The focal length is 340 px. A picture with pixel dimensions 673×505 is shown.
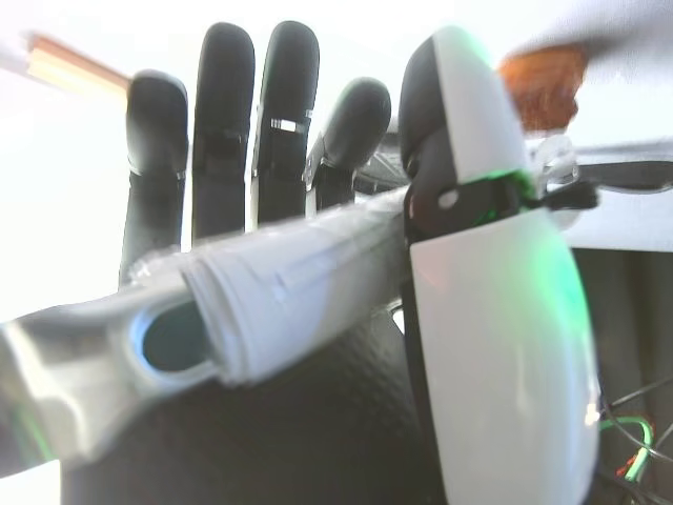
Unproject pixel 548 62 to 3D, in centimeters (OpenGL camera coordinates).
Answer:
(9.1, 9.0, -13.9)

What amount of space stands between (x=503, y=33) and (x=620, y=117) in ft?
0.33

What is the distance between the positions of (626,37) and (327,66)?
0.14 m

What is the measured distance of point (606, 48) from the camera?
0.14m

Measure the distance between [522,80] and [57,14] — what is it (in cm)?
24.7

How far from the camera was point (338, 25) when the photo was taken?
6.16 inches

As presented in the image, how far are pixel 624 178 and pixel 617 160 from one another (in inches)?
0.76

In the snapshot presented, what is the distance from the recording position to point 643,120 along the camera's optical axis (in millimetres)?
180

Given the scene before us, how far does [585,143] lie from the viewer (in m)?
0.21

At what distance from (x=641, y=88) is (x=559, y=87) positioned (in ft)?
0.20

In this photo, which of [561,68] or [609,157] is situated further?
[609,157]

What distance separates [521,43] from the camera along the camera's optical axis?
0.473ft

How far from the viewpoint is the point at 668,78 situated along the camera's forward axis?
14.6 centimetres

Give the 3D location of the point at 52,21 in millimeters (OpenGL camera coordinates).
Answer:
(-165, 144, -178)

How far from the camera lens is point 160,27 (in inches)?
6.93

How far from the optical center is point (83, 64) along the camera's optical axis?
20.7cm

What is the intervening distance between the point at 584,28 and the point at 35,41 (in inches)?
11.76

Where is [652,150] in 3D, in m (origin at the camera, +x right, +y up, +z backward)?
(0.206, 0.079, -0.206)

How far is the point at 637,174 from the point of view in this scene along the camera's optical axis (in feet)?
0.66
